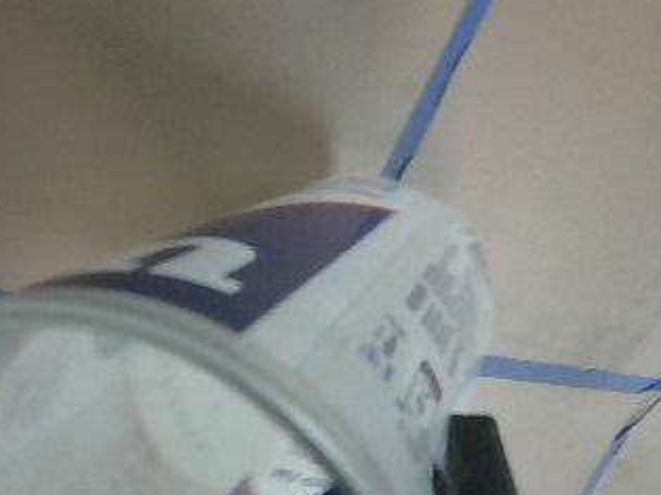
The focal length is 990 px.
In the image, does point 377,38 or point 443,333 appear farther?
point 377,38

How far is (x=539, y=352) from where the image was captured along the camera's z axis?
429 mm

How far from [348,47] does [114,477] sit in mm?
144

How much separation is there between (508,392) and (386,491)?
30.9 cm

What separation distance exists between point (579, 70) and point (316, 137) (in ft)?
0.37

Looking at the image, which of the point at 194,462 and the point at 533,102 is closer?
the point at 194,462

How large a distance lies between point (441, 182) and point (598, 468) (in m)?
0.25

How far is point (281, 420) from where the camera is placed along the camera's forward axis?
0.413 ft

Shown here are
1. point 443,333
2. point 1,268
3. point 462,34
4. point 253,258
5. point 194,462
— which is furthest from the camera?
point 462,34

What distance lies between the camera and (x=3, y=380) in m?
0.18

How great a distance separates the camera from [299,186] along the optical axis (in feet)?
0.99

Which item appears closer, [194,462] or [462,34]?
[194,462]

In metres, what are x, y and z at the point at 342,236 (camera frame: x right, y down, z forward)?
(0.002, -0.002, 0.188)

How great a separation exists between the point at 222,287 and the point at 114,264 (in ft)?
0.07

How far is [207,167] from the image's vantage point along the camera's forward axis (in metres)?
0.28

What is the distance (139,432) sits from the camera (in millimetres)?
211

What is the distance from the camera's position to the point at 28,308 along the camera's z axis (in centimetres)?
14.3

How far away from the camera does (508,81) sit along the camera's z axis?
33.5 cm

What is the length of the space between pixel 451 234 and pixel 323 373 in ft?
0.34

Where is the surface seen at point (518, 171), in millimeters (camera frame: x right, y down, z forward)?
(70, -28, 362)

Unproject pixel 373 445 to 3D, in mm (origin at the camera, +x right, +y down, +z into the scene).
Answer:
(6, 27, 134)

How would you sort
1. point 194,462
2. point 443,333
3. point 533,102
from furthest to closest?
1. point 533,102
2. point 194,462
3. point 443,333

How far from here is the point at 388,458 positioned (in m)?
0.14
